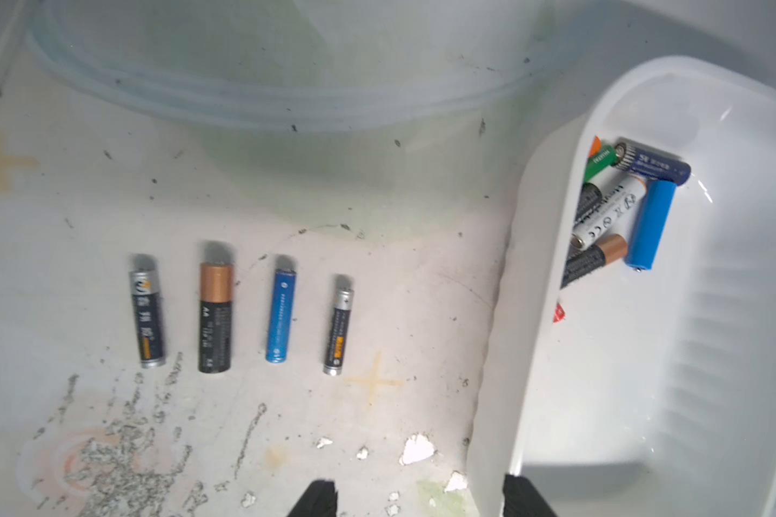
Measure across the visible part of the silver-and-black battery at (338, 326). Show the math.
True size ≈ 4.2 cm
Opposite edges: (331, 375), (345, 289)
Size in the image = √((345 − 331)² + (375 − 289)²) = 87 px
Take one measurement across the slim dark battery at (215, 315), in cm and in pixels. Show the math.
True size ≈ 4.8 cm
Opposite edges: (214, 373), (217, 264)
Size in the image = √((217 − 214)² + (373 − 264)²) = 109 px
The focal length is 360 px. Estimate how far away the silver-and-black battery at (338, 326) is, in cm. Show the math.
Distance from the camera = focal length × true size / size in the image = 360 × 4.2 / 87 = 17.4 cm
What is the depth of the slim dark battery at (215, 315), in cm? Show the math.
Distance from the camera = focal length × true size / size in the image = 360 × 4.8 / 109 = 15.9 cm
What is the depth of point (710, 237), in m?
0.23
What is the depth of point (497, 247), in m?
0.21
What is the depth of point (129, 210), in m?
0.17
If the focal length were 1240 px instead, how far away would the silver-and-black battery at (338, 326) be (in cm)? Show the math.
Distance from the camera = focal length × true size / size in the image = 1240 × 4.2 / 87 = 59.9 cm
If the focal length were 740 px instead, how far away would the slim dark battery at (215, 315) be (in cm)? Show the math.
Distance from the camera = focal length × true size / size in the image = 740 × 4.8 / 109 = 32.6 cm
